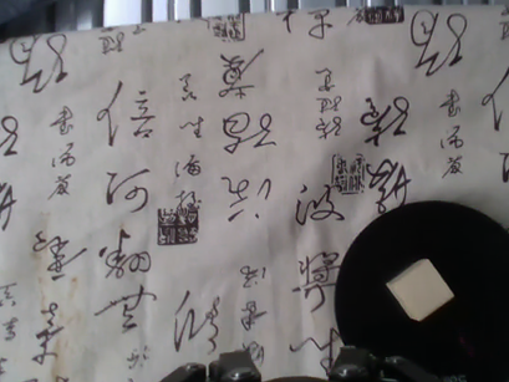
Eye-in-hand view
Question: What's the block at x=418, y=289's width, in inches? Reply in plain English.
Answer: The block at x=418, y=289 is approximately 1.3 inches in width.

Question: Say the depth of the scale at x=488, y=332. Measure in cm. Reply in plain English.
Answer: The distance from the camera to the scale at x=488, y=332 is 40.8 centimetres.

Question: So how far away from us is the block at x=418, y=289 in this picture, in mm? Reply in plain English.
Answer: Measured from the camera, the block at x=418, y=289 is 383 millimetres away.

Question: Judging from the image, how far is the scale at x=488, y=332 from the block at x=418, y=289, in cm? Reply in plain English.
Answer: Measured point to point, the scale at x=488, y=332 and the block at x=418, y=289 are 7.1 centimetres apart.

